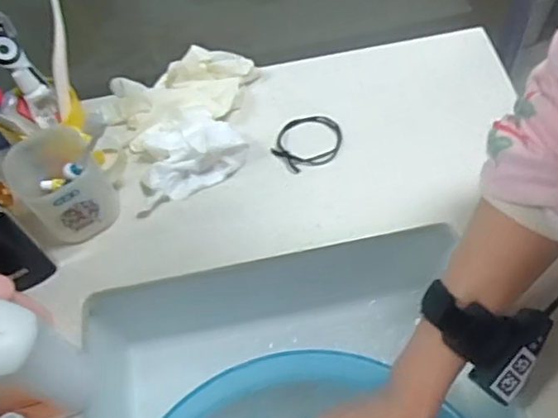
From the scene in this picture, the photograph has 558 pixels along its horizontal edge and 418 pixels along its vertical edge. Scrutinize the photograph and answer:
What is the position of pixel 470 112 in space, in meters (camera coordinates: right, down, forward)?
(0.198, -0.099, 0.588)

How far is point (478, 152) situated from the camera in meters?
0.555

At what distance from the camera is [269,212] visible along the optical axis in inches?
21.32

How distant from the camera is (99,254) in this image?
0.529 metres

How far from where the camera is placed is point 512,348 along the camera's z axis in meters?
0.404

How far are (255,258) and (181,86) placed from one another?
205mm

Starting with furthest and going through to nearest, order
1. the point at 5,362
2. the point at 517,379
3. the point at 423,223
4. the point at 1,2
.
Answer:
the point at 1,2 → the point at 423,223 → the point at 517,379 → the point at 5,362

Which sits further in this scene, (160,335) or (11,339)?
(160,335)

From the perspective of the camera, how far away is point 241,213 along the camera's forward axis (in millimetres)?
543

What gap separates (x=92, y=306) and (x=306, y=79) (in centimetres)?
32.0

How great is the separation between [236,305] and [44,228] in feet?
0.702

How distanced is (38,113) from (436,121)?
38.8 cm

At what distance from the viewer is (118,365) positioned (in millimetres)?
606

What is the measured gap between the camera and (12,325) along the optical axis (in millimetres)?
372

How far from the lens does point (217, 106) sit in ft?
1.908

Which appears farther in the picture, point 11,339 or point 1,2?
point 1,2

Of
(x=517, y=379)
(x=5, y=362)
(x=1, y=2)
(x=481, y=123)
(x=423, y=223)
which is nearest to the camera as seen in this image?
(x=5, y=362)

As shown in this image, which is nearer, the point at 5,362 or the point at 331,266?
the point at 5,362

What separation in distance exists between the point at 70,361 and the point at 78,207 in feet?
0.425

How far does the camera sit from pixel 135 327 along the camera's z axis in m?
0.611

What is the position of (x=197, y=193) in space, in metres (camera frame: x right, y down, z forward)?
(-0.078, -0.015, 0.558)

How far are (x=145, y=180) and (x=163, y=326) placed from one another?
6.50 inches

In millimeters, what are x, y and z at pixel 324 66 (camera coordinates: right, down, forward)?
(50, -157, 632)
